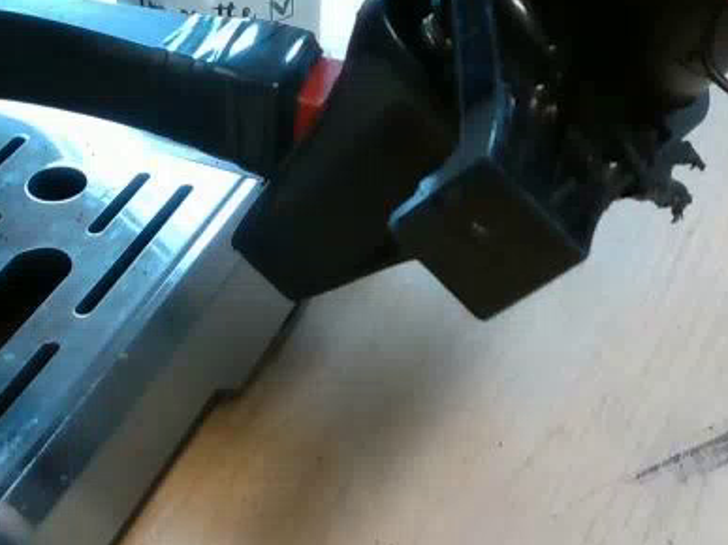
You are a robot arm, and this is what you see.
the depth at the surface at (253, 312)? Report lengths in cm. Leave out the unit.
36.2

Of the surface at (57, 297) and the surface at (627, 280), which lies nearer to the camera?
surface at (57, 297)

Which is closer: the surface at (459, 429), the surface at (38, 51)?
surface at (38, 51)

What's the camera's distance to the surface at (367, 230)? Report lengths in cm. Leave out the unit.
23.2

distance camera the surface at (441, 85)
Report lengths in cm. Leave out the unit.
20.8

